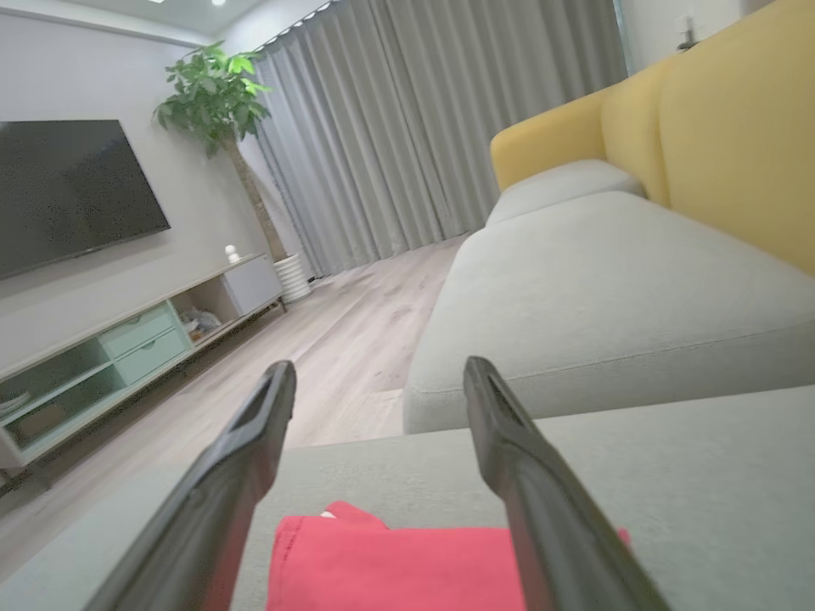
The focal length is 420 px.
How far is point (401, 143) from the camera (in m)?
3.428
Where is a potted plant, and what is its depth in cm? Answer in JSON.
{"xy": [214, 86], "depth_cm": 279.0}
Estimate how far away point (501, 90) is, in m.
3.041
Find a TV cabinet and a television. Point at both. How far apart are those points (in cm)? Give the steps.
TV cabinet: at (112, 355), depth ≈ 200.9 cm
Television: at (27, 196), depth ≈ 198.8 cm
Offset in the image plane ≈ 88.9 cm
Depth offset = 200.9 - 198.8 = 2.1 cm
Distance = sqrt(offset in the image plane^2 + depth offset^2) = sqrt(88.9^2 + 2.1^2) = 88.9 cm
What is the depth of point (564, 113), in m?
2.306
